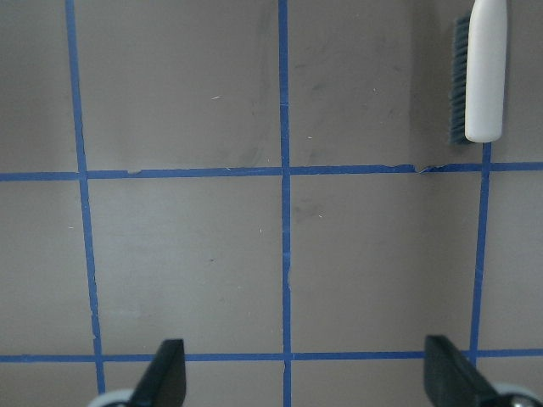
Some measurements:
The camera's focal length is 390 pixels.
With 20 inches more along my pointing direction, would I still be short of the brush handle?
No
Horizontal and vertical move so the jaws point at the brush handle?
Right: 7.8 inches, up: 7.7 inches
